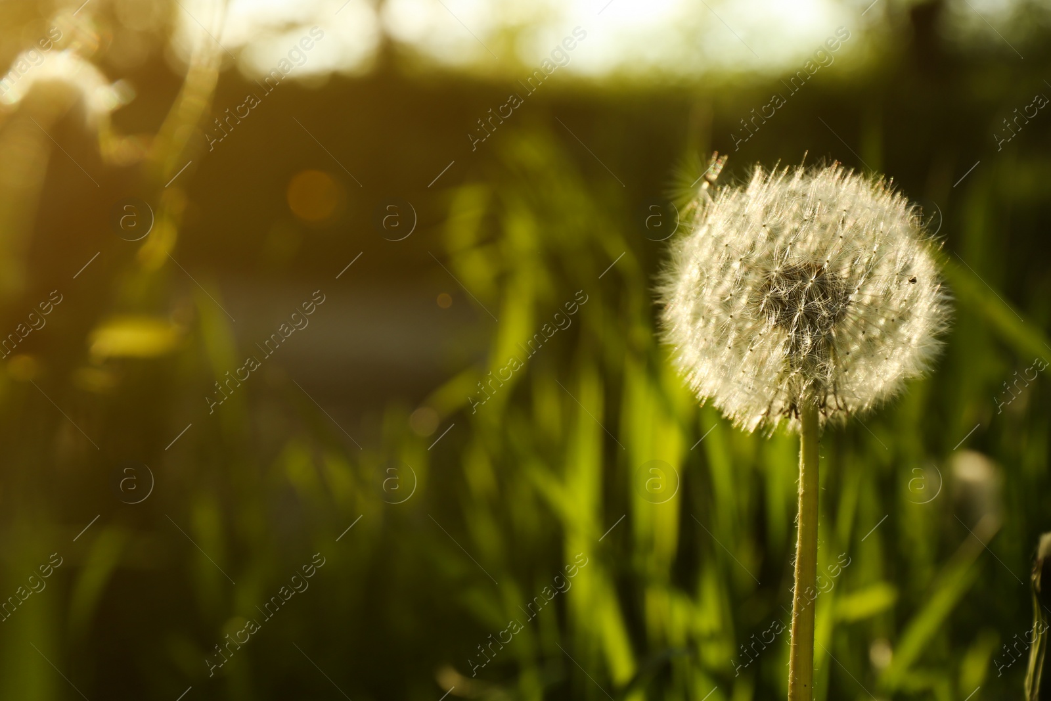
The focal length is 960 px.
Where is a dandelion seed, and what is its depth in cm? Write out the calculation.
Pixel: (803, 296)
Opposite edges: (665, 328), (935, 265)
Size in pixels = √((935 - 665)² + (328 - 265)²) = 277 px
Real size ≈ 4.4 cm
Depth = focal length × real size / size in pixels = 960 × 4.4 / 277 = 15.2 cm
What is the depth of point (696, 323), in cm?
16.0
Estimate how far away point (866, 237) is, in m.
0.15
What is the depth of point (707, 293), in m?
0.16
